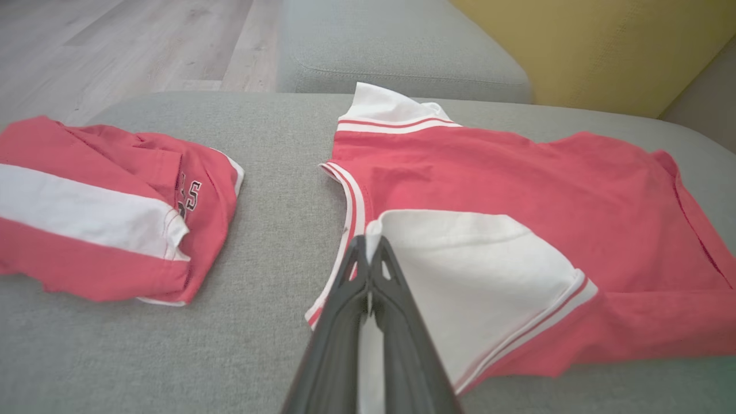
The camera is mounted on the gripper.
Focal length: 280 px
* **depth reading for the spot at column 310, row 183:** 10.3 in
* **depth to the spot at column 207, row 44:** 50.2 in
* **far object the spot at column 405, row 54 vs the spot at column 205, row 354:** The spot at column 405, row 54
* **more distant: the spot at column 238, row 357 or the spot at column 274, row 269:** The spot at column 274, row 269
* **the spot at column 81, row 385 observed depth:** 5.9 in
